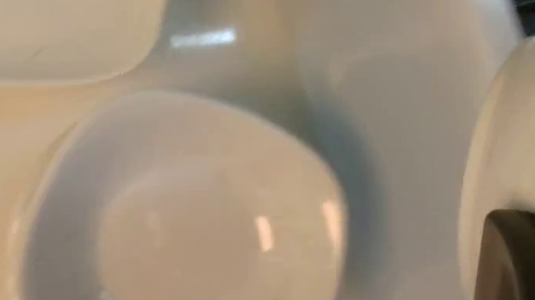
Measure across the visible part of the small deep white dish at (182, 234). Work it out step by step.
Physical size: about 12.3 cm
Opposite edges: (22, 224), (345, 224)
Size in the image = 345 - 22 = 323 px
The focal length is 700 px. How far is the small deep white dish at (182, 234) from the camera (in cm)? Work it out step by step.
Depth = focal length * physical size / size in the image = 700 * 12.3 / 323 = 26.7 cm
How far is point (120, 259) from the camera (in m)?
0.275
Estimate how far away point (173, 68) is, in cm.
36.0
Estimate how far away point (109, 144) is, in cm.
26.5
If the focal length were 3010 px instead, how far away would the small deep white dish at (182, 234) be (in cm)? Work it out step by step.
Depth = focal length * physical size / size in the image = 3010 * 12.3 / 323 = 114.6 cm
